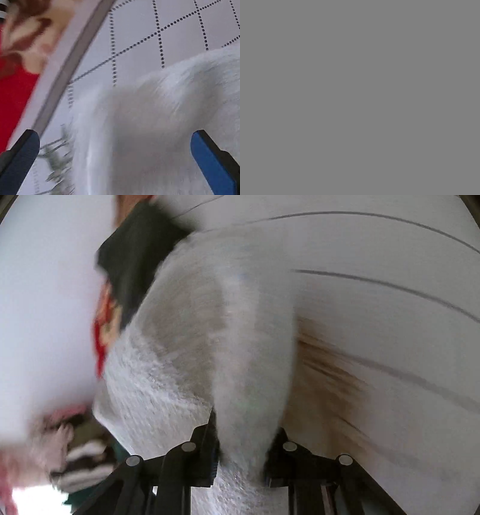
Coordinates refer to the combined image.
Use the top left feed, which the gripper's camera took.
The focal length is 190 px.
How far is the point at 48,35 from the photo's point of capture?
0.234 meters

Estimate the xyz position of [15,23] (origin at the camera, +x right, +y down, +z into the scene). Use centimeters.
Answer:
(-17.4, -11.9, 25.0)

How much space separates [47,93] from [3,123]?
0.095 metres

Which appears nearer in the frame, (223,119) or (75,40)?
(223,119)

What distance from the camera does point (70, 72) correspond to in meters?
0.218

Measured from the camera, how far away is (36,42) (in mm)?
238

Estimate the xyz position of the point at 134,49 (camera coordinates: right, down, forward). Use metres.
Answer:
(0.017, -0.055, 0.204)

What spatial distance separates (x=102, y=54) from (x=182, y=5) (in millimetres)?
121

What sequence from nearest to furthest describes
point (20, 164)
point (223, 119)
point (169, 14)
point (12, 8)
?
point (20, 164) → point (223, 119) → point (169, 14) → point (12, 8)

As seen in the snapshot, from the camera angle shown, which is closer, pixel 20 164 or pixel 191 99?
pixel 20 164

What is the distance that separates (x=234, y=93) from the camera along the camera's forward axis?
0.175m

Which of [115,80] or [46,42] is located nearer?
[115,80]

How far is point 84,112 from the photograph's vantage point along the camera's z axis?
0.201 m

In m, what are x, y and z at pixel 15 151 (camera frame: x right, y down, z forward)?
(-0.053, 0.029, 0.080)

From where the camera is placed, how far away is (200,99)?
17.6 centimetres

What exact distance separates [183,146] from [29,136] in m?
0.143

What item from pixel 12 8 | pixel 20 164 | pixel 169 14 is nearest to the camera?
pixel 20 164

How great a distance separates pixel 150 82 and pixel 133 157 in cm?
7.9

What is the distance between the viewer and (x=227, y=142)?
168 millimetres

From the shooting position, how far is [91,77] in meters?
0.207

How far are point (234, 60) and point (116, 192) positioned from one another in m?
0.193

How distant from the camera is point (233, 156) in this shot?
16.4 cm

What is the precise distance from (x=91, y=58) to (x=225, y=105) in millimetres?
163
